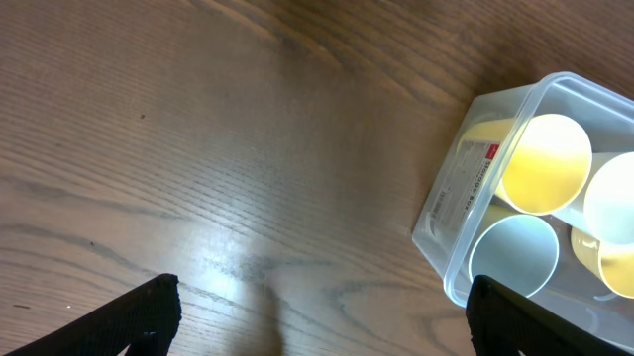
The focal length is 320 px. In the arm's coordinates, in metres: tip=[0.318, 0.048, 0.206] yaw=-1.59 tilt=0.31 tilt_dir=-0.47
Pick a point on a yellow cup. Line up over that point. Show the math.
Yellow cup: pixel (606, 258)
Going straight down, the gripper lands at: (286, 174)
Offset right in the image ~ 0.310 m
Offset up in the image ~ -0.079 m
Image right, in the arm's axes = (cos(yaw), sin(yaw)) = (cos(-1.59), sin(-1.59)) = (-0.019, -1.000)
Image up, in the arm's axes = (-sin(yaw), cos(yaw)) = (1.000, -0.019)
Move = offset right * image right + offset up * image up = 0.310 * (-0.019, -1.000) + (-0.079) * (1.000, -0.019) = (-0.085, -0.308) m
New position = tip + move = (0.318, 0.048) + (-0.085, -0.308) = (0.233, -0.260) m
Distance to move = sqrt((-0.085)**2 + (-0.308)**2) = 0.320 m
Lined up to begin with (within 0.02 m)? 0.320 >= 0.02, so no
